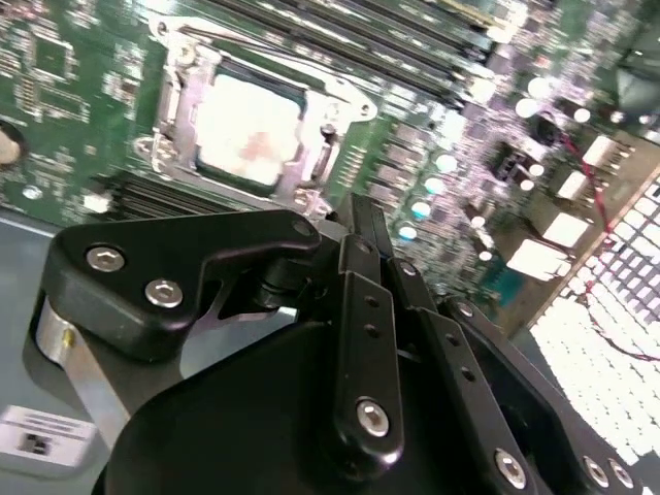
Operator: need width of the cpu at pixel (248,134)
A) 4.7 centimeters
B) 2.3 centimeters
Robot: A) 4.7 centimeters
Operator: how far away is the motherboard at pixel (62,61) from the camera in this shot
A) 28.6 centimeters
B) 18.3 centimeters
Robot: B) 18.3 centimeters
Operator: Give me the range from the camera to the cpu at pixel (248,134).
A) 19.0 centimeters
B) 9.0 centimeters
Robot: A) 19.0 centimeters
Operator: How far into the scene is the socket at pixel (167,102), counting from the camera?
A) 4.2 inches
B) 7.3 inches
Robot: B) 7.3 inches
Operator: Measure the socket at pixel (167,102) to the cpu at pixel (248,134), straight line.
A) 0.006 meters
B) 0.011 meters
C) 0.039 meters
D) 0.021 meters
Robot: C) 0.039 meters
